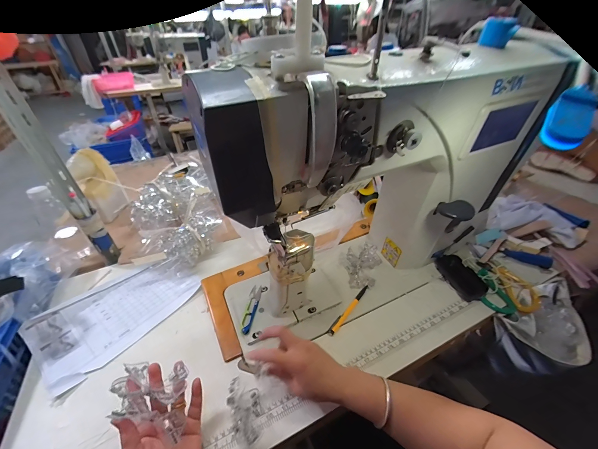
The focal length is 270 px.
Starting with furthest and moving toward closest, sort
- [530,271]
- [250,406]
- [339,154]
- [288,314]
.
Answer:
1. [530,271]
2. [288,314]
3. [250,406]
4. [339,154]

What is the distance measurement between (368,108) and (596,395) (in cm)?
143.9

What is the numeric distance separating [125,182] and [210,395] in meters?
0.942

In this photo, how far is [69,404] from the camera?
42.1 cm

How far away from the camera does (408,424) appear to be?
1.128 ft

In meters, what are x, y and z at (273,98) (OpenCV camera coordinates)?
(-0.022, -0.111, 0.234)

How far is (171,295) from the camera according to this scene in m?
0.587

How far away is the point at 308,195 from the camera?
0.336 m

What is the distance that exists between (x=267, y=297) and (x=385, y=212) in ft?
1.029

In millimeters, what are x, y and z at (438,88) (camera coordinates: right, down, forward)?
(148, -145, 285)

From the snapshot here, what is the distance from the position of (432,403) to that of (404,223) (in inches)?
12.97

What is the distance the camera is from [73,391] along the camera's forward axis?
1.426ft

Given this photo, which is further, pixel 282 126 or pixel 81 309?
pixel 81 309

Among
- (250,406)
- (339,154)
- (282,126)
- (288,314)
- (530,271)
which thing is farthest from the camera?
(530,271)

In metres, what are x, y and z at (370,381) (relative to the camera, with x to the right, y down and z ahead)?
(0.099, 0.217, 0.369)

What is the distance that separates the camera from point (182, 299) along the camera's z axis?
22.79 inches

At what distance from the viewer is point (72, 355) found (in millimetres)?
483

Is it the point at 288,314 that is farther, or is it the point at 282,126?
the point at 288,314

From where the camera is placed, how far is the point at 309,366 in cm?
37.0

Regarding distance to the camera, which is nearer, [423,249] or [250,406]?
[250,406]

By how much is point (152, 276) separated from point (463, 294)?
68.3 centimetres

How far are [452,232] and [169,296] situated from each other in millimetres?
619

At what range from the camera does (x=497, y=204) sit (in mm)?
671
